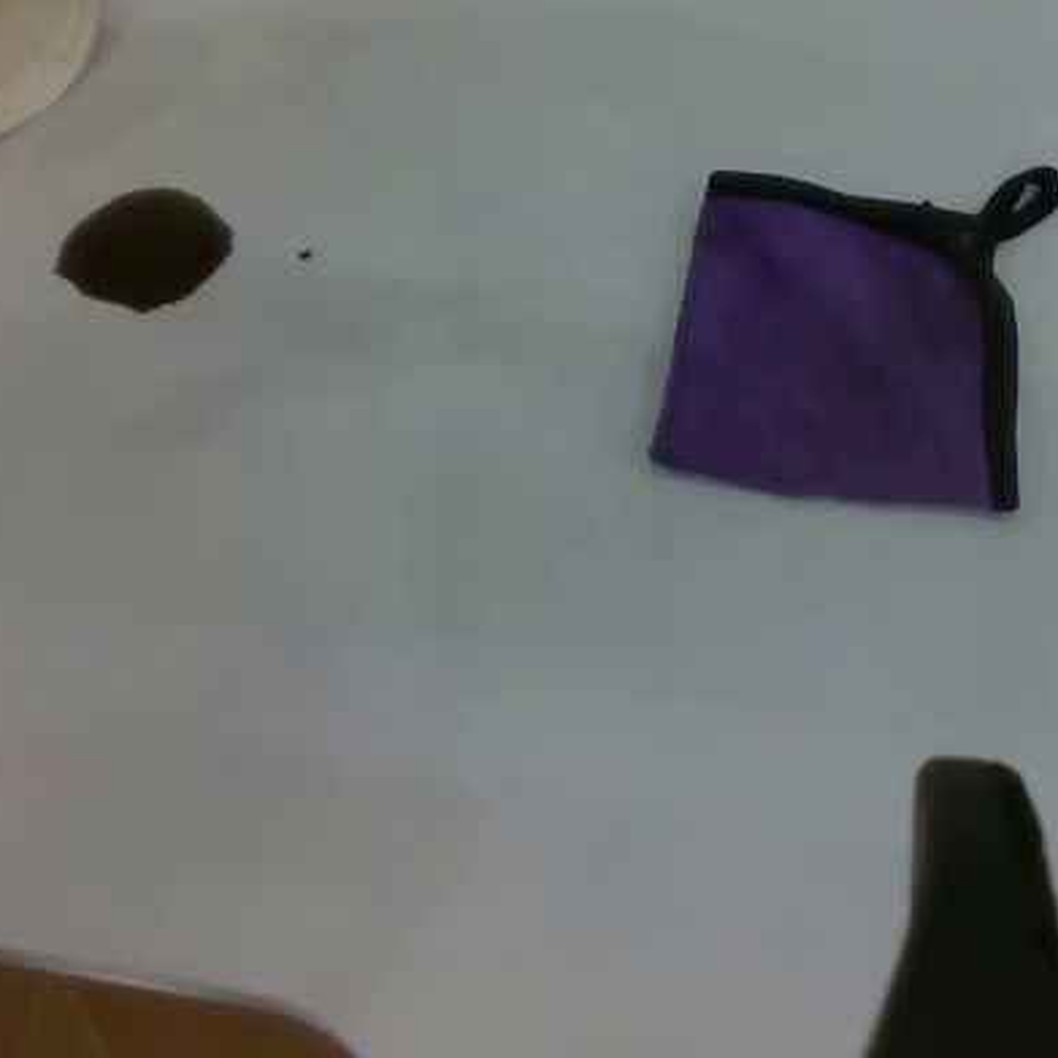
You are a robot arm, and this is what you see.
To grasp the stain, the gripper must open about 0.051 meters.
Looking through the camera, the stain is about 0.572 meters away.
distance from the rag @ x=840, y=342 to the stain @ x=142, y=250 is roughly 0.243 meters
